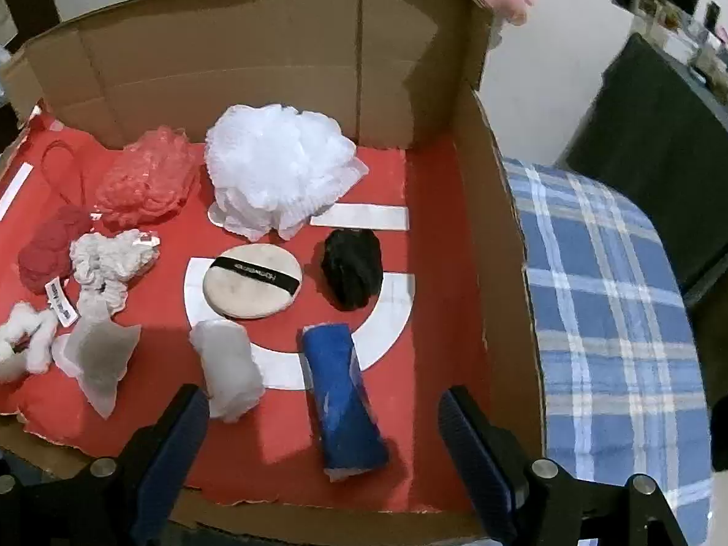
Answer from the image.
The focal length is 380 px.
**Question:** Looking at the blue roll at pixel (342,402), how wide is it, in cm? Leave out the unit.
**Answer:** 2.5

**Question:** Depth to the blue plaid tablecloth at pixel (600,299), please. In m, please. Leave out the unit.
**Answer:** 0.206

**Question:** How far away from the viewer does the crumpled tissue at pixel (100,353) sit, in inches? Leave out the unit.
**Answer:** 6.9

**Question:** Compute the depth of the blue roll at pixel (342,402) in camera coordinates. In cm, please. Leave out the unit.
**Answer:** 16.6

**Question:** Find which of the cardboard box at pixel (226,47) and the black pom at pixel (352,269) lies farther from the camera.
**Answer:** cardboard box

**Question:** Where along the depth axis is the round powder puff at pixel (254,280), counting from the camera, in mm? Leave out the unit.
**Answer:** 202

